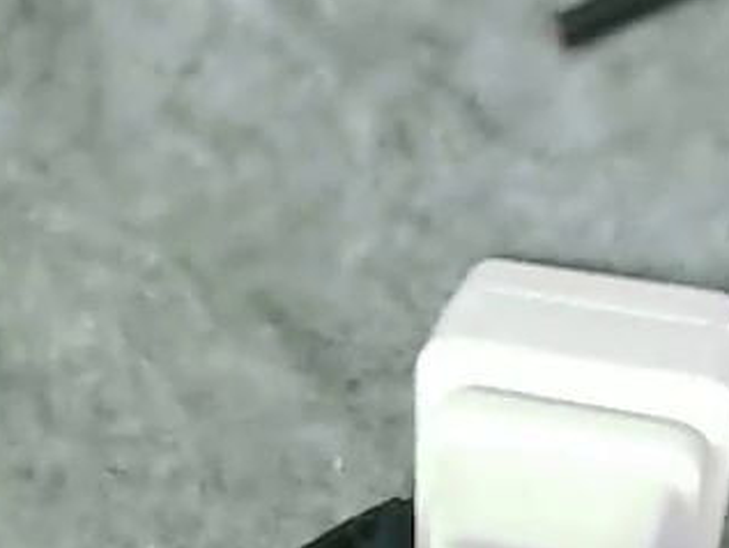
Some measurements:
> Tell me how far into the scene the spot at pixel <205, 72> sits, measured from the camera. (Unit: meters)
0.110
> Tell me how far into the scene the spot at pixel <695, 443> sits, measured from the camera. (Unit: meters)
0.096
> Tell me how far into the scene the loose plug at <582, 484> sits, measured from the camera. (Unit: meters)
0.098
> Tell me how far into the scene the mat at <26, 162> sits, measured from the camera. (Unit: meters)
0.117
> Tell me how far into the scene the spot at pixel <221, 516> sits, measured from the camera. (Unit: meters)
0.131
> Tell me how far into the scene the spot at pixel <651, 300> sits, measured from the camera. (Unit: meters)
0.105
